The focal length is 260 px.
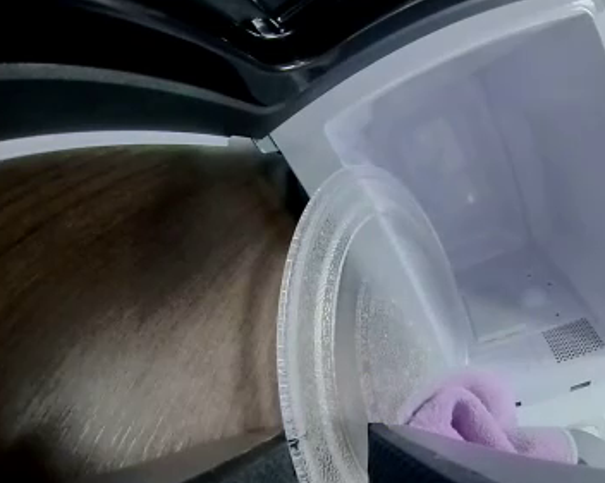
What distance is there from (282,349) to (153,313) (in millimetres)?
46

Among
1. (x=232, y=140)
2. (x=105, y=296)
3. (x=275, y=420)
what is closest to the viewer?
(x=105, y=296)

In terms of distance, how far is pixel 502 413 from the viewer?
97 mm

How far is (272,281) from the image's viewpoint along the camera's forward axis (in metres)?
0.139

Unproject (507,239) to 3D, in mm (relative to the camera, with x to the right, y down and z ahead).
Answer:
(337, -18, 360)

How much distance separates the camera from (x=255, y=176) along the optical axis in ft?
0.545

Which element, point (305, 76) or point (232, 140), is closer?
point (305, 76)

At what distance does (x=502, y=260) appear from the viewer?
357 mm

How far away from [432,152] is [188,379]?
41.7 centimetres

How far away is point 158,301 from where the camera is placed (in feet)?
0.274

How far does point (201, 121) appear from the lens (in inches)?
4.08

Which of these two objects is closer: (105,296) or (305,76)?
(105,296)

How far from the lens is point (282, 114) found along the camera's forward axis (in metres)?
0.137

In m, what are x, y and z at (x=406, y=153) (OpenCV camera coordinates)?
(0.156, -0.140, 0.384)

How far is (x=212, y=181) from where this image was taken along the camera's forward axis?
132 millimetres

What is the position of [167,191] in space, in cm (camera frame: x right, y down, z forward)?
(-5.6, -2.2, 10.6)

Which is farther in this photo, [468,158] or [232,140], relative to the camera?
[468,158]

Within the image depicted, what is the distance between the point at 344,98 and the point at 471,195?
1.079ft

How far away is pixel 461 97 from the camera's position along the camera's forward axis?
1.046 ft

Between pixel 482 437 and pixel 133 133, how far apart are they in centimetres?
19.6

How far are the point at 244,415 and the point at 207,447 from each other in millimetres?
20

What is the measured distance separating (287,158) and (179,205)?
0.274 feet

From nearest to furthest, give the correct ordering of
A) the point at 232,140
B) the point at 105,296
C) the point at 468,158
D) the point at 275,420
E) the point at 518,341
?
the point at 105,296 → the point at 275,420 → the point at 232,140 → the point at 518,341 → the point at 468,158
